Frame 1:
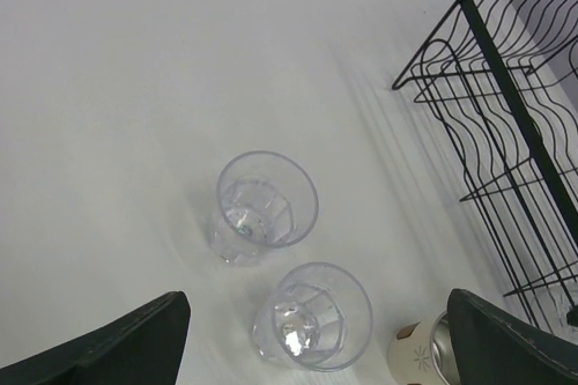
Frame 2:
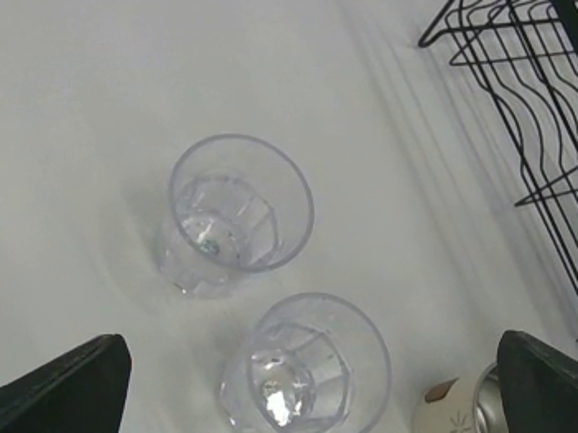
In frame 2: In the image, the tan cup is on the right.
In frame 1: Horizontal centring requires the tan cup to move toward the left.
